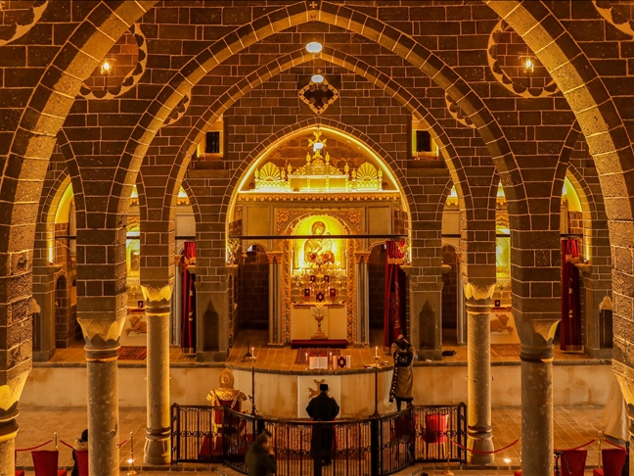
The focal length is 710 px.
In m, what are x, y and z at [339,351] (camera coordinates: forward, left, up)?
(16.71, -0.54, -2.65)

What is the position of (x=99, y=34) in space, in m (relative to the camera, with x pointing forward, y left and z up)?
(5.11, 1.57, 1.46)

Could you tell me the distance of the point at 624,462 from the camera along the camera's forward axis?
9.11 meters

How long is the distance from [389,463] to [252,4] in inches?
271

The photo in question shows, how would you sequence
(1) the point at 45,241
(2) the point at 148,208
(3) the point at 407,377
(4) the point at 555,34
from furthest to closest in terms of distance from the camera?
(1) the point at 45,241, (3) the point at 407,377, (2) the point at 148,208, (4) the point at 555,34

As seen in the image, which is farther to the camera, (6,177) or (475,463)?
(475,463)

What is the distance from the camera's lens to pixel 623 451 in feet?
29.6

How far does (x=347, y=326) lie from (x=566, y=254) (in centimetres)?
546

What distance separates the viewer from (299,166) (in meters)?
17.3

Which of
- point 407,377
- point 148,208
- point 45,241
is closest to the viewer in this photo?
point 148,208

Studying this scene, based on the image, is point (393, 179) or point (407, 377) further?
point (393, 179)

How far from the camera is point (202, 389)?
49.8 ft

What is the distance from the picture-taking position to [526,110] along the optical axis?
26.3 ft

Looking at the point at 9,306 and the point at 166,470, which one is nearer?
the point at 9,306

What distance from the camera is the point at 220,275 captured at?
49.5 ft

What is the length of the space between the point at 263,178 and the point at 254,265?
4.22 metres

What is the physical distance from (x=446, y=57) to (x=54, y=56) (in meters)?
4.55

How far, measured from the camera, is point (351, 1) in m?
7.67

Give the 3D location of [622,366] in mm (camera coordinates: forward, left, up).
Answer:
(5475, -2347, -988)

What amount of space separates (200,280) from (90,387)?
6628mm

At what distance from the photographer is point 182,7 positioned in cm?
777

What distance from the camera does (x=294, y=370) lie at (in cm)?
1413

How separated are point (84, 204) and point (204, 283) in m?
7.12
